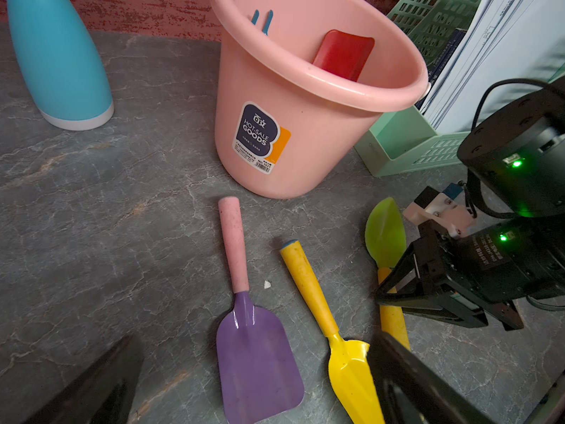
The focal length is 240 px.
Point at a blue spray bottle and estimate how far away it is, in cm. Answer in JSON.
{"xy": [57, 53], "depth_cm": 23.8}
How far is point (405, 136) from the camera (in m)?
0.42
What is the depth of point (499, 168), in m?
0.15
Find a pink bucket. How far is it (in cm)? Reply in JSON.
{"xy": [294, 115], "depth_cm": 20.5}
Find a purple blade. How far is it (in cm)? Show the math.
Pixel: (261, 382)
Edges: (219, 367), (288, 342)
Apparent span = sqrt((288 - 219)**2 + (367 - 342)**2) = 73 px
Physical span ~ 6.9 cm
Distance from the camera = focal length * physical span / apparent span = 240 * 6.9 / 73 = 22.7 cm
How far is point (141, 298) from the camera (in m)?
0.23
